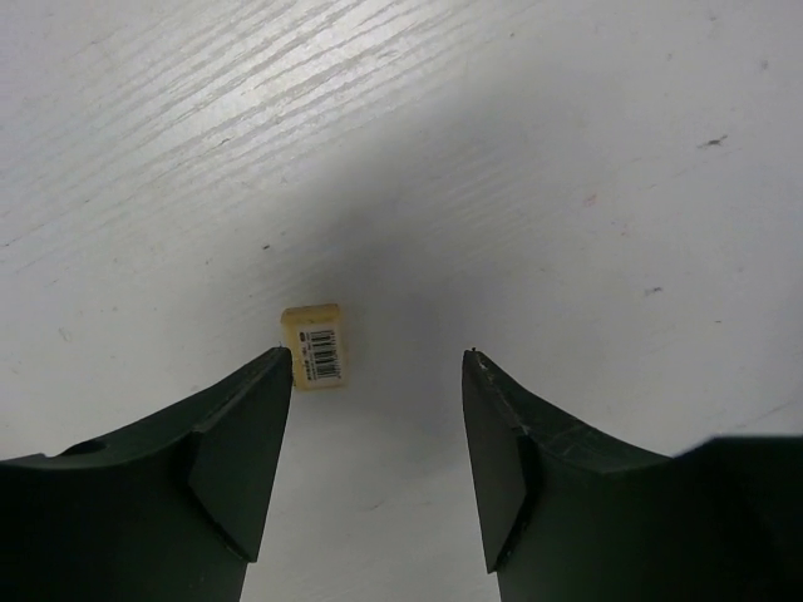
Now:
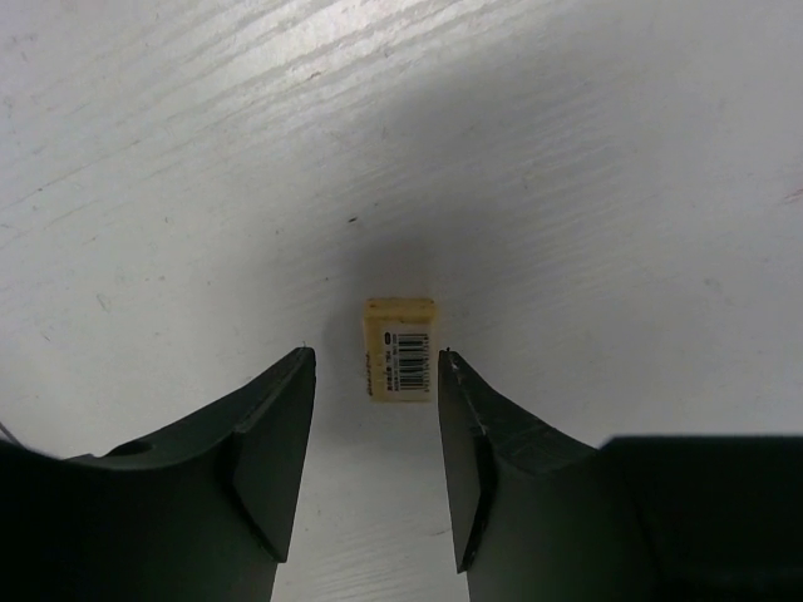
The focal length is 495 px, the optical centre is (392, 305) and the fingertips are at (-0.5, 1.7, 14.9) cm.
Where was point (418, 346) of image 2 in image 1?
[327, 341]
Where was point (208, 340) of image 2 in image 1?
[158, 357]
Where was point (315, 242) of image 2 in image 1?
[238, 268]
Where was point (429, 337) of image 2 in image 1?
[335, 333]
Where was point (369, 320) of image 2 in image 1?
[287, 324]
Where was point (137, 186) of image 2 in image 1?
[90, 235]
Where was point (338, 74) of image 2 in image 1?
[242, 139]
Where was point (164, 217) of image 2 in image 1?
[114, 258]
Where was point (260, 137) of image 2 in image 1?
[187, 189]
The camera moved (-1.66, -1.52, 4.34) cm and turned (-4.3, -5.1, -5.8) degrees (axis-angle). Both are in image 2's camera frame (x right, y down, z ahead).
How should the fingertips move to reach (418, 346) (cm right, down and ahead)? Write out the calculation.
Match in image 1: (327, 341)
Lens distortion: small
With the camera's turn undone = (327, 341) rotated by (4.3, 5.1, 5.8) degrees = (370, 299)
Disparity in x = 370 - 418 = -48 px
Pixels from centre = 370 - 392 = -22 px
Depth = (focal length * move right - pixels from centre * move ahead) / disparity = (495 * (-1.66) - (-22) * 4.34) / (-48) = (-821.7 - (-95.48)) / (-48) = -726.22 / (-48) = 15.1 cm
Right of the camera = (x - centre x) * depth / focal length = (418 - 392) * 15.1 / 495 = 0.8 cm
Down from the camera = (y - centre y) * depth / focal length = (346 - 305) * 15.1 / 495 = 1.3 cm
Offset = (right, down, depth) - fingertips = (0.8, 1.3, 15.1) - (-0.5, 1.7, 14.9) = (1.3, -0.4, 0.2) cm
Between the fingers? yes
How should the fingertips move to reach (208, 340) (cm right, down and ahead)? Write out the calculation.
Match in image 1: (158, 357)
Lens distortion: small
With the camera's turn undone = (158, 357) rotated by (4.3, 5.1, 5.8) degrees = (208, 298)
Disparity in y = 298 - 340 = -42 px
Pixels from centre = 298 - 305 = -7 px
Depth = (focal length * move down - pixels from centre * move ahead) / disparity = (495 * (-1.52) - (-7) * 4.34) / (-42) = (-752.4 - (-30.38)) / (-42) = -722.02 / (-42) = 17.2 cm
Right of the camera = (x - centre x) * depth / focal length = (208 - 392) * 17.2 / 495 = -6.4 cm
Down from the camera = (y - centre y) * depth / focal length = (340 - 305) * 17.2 / 495 = 1.2 cm
Offset = (right, down, depth) - fingertips = (-6.4, 1.2, 17.2) - (-0.5, 1.7, 14.9) = (-5.9, -0.5, 2.3) cm
Between the fingers? no
